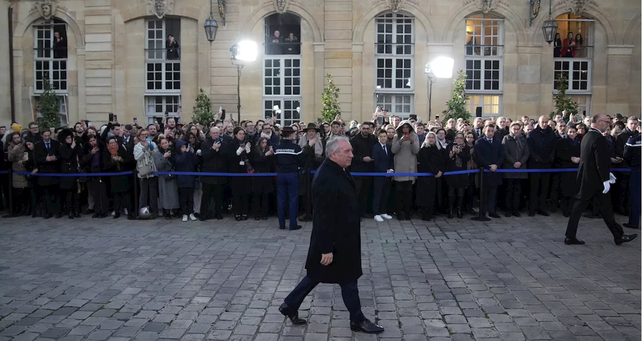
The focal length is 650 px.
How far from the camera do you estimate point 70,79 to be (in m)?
26.0

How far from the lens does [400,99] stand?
2506 cm

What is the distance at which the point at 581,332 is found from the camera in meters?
6.36

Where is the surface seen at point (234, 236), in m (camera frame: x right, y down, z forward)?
(-1.54, 1.18, 11.67)

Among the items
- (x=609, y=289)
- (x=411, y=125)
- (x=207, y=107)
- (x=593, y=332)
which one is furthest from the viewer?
(x=207, y=107)

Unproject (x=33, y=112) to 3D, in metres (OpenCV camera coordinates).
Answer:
(-11.67, -2.37, 26.59)

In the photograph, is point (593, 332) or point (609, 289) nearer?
point (593, 332)

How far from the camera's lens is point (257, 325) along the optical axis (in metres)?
6.73

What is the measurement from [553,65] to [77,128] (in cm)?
1757

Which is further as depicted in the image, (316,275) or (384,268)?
(384,268)

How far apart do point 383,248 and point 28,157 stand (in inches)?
329

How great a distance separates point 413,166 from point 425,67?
1117 centimetres

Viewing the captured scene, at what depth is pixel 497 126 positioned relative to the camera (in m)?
15.9

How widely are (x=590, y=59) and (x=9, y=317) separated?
75.7ft

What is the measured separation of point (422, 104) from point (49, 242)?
16183mm

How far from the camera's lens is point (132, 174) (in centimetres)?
1384

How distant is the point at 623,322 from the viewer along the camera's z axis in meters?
6.65

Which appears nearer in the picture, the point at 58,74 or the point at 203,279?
the point at 203,279

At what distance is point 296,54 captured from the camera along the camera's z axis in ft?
81.7

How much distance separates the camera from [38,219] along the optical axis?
538 inches

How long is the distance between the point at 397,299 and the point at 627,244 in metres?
5.09

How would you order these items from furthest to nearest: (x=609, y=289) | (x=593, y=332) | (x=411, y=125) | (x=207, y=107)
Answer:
(x=207, y=107)
(x=411, y=125)
(x=609, y=289)
(x=593, y=332)

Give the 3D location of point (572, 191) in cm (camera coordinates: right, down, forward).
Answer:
(532, 44, 1388)
